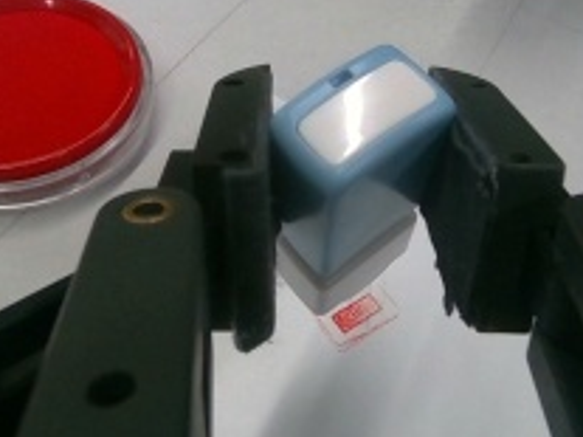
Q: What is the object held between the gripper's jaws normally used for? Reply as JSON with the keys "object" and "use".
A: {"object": "stamp", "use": "pressing an inked mark onto paper"}
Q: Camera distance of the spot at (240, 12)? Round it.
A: about 0.23 m
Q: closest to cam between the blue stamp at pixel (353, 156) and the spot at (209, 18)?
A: the blue stamp at pixel (353, 156)
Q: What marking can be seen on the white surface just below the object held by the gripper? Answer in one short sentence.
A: There is a small red rectangular stamped mark with a thin red outline around it.
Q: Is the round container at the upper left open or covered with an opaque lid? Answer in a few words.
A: Not covered by an opaque lid
